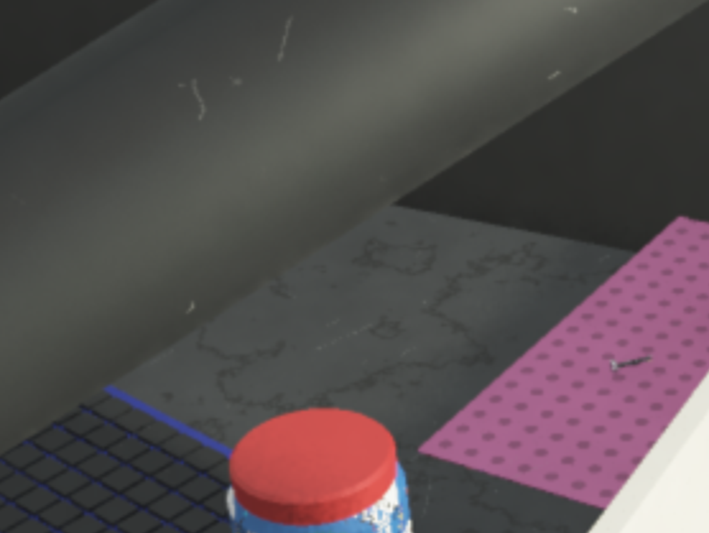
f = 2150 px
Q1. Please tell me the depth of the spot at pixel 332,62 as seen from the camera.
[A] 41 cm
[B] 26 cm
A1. [A]

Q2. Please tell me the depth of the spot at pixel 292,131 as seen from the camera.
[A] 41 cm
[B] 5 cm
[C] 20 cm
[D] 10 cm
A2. [A]

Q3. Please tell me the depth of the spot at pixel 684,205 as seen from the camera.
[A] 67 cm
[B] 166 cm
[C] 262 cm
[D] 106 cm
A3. [B]

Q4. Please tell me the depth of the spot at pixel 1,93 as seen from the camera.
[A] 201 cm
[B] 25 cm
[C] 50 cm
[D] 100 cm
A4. [A]

